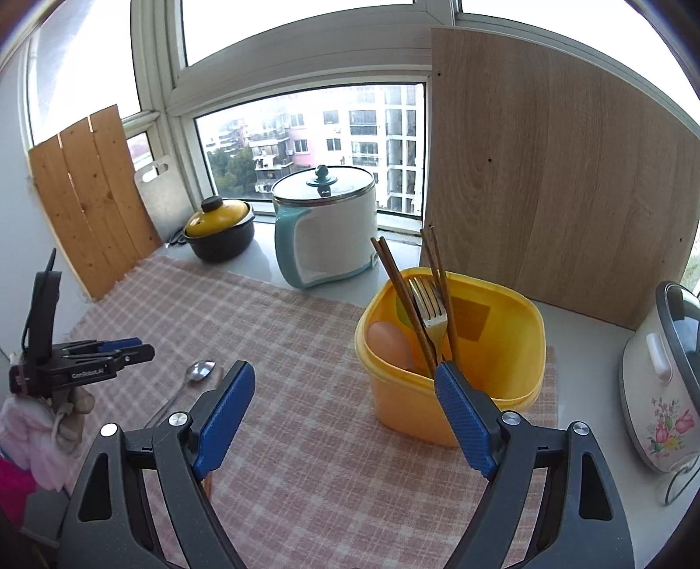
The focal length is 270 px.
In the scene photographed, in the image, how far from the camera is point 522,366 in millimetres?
186

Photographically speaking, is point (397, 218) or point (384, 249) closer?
point (384, 249)

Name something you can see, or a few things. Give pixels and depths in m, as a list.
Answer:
- fork (431, 306): 0.222 m
- yellow container (408, 405): 0.185 m

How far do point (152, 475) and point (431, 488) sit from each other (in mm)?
322

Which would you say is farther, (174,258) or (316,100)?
(174,258)

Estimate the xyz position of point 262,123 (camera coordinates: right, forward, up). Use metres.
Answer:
(-0.196, 0.528, 0.399)

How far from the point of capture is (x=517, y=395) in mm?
167

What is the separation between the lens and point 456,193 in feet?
1.165

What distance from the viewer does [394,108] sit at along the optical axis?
0.410 metres

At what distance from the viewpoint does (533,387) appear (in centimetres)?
14.0

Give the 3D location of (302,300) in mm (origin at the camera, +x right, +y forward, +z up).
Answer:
(-67, 418, -14)

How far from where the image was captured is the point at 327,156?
1.764 feet

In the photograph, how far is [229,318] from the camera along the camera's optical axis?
1.310 ft

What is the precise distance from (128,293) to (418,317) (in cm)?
62.2

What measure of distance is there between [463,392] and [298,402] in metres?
0.244

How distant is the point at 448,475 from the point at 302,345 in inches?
9.51

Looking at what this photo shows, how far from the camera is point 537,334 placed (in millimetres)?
172
